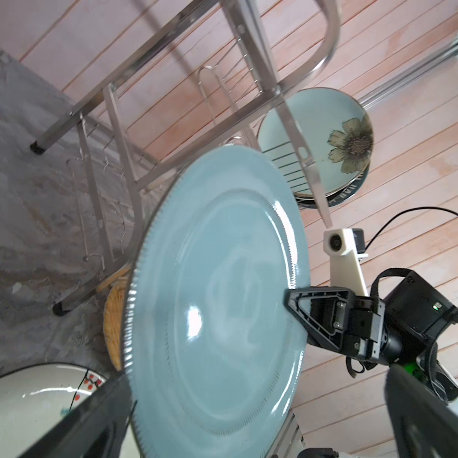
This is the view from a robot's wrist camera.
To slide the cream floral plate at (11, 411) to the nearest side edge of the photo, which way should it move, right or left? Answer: left
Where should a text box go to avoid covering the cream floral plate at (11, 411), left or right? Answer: right
